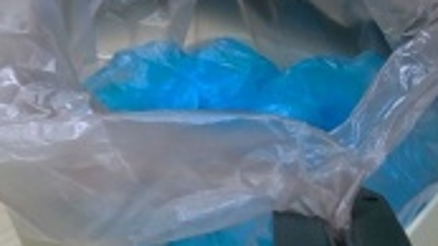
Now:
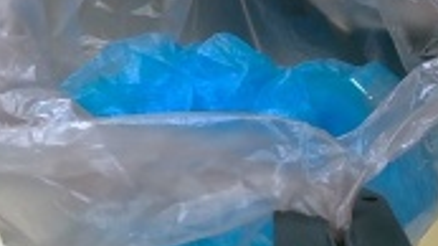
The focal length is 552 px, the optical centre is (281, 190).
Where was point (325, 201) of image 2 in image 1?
moved
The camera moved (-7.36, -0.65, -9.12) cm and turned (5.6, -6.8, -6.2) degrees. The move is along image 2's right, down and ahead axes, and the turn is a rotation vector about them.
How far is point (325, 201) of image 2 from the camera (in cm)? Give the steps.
Same point in image 1: it moved, so can't triangulate
Estimated depth ≈ 11.2 cm
